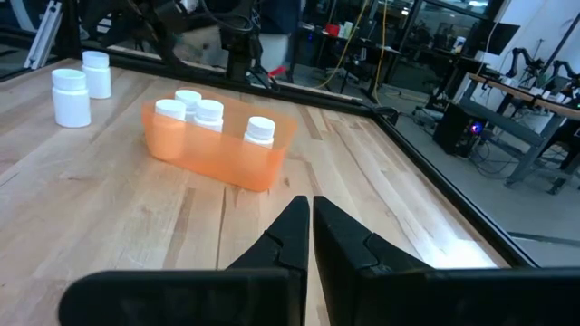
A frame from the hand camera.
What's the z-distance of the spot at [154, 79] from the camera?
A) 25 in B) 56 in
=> A)
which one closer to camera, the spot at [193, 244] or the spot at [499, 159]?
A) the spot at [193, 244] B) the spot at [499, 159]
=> A)
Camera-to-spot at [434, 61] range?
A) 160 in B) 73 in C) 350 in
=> A)
